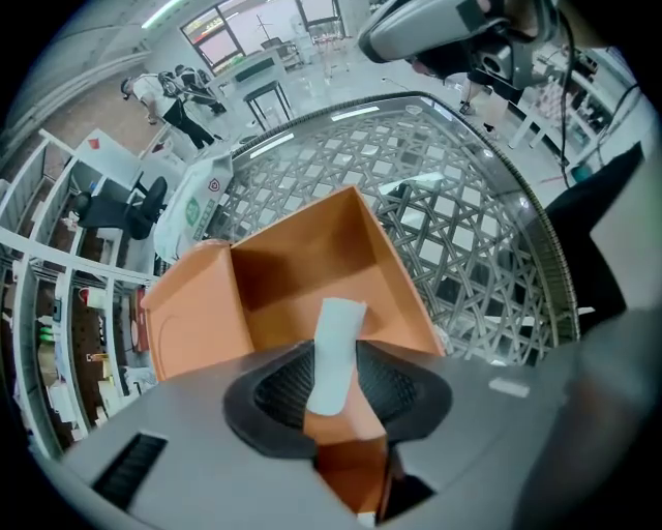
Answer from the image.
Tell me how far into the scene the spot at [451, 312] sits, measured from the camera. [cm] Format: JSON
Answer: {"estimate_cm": 12.8}
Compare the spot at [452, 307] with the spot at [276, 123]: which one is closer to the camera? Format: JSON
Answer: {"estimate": "spot at [452, 307]"}
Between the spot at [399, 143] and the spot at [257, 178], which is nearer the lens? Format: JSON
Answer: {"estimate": "spot at [399, 143]"}
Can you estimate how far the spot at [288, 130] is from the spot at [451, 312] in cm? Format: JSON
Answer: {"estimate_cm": 37.2}
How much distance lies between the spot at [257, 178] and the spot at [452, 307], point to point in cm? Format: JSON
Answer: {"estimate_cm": 32.3}
